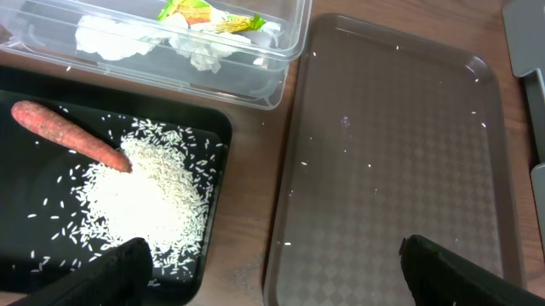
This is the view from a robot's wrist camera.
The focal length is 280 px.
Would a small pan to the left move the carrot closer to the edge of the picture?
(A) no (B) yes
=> A
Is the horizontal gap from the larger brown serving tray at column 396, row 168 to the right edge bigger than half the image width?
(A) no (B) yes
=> A
